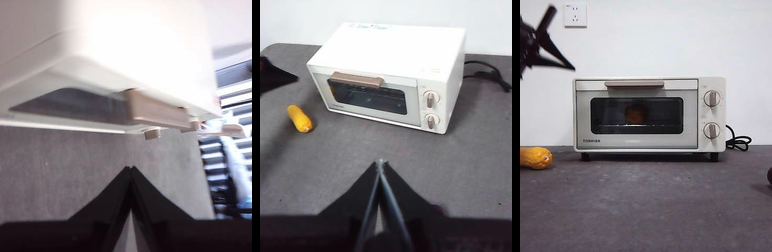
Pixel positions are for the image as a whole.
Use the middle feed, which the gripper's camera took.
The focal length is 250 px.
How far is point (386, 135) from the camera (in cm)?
69.9
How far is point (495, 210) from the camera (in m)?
0.53
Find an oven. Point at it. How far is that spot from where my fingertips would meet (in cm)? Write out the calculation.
Where the fingertips would meet: pixel (381, 167), depth ≈ 13.4 cm
Oven: pixel (388, 70), depth ≈ 56.2 cm
Forward = object depth - fingertip depth = 56.2 - 13.4 = 42.8 cm
Right of the fingertips ≈ 1.6 cm
Down from the fingertips ≈ -13.6 cm
Straight-line distance = √(forward² + right² + down²) = √(42.8² + 1.6² + (-13.6)²) = 44.9 cm
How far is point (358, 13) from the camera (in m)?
0.90
